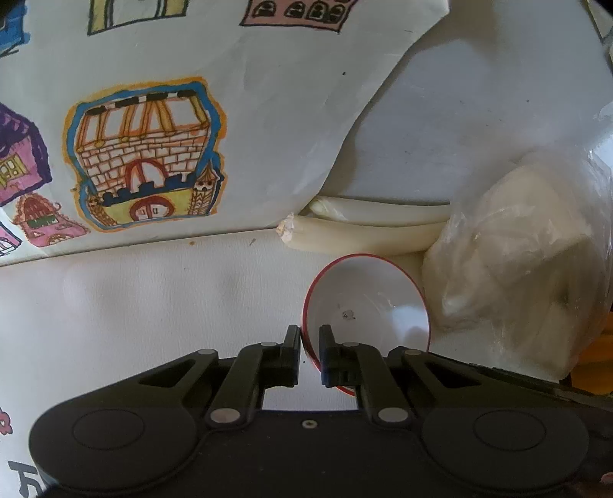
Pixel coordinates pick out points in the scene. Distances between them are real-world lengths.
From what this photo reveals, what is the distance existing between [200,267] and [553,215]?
8.63 inches

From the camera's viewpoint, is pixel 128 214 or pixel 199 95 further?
pixel 128 214

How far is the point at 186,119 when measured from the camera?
3.91 inches

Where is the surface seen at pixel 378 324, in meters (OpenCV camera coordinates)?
(0.046, 0.042, 0.188)

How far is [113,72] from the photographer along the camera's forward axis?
0.208ft

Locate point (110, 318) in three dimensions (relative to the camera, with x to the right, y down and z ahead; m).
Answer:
(-0.126, 0.035, 0.147)

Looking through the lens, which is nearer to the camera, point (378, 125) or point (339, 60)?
point (339, 60)

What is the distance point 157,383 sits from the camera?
73 millimetres

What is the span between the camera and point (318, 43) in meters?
0.081

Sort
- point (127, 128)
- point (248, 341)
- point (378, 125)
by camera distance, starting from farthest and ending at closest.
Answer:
1. point (248, 341)
2. point (378, 125)
3. point (127, 128)

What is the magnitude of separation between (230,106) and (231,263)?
10.8 centimetres

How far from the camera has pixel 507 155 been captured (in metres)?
0.175

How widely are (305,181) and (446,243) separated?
4.02 inches

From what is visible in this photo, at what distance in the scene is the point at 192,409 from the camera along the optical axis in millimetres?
62

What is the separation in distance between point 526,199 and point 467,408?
0.435 feet

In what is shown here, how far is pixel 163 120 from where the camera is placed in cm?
9.5

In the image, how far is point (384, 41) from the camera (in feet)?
0.274

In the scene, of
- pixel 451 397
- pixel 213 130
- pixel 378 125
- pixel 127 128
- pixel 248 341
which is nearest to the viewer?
pixel 451 397

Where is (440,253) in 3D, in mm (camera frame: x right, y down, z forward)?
(92, -7, 187)

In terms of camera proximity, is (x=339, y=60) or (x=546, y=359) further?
(x=546, y=359)

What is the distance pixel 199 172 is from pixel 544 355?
0.296 metres

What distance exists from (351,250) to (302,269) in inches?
1.53

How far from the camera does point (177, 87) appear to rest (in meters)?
0.083
